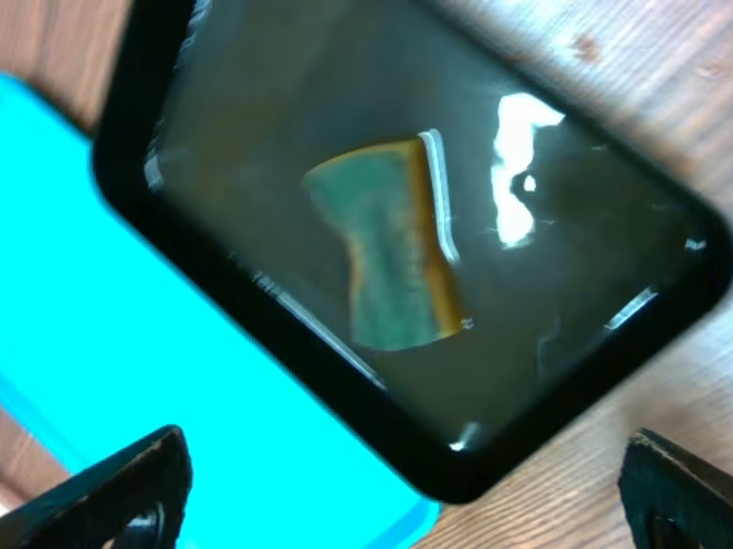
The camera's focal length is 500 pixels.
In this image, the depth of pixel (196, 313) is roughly 34 centimeters.
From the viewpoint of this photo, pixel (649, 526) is 8 centimeters away.
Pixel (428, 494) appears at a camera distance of 25 centimeters.
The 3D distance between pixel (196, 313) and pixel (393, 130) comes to 19 centimeters.
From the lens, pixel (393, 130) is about 23 centimeters away.
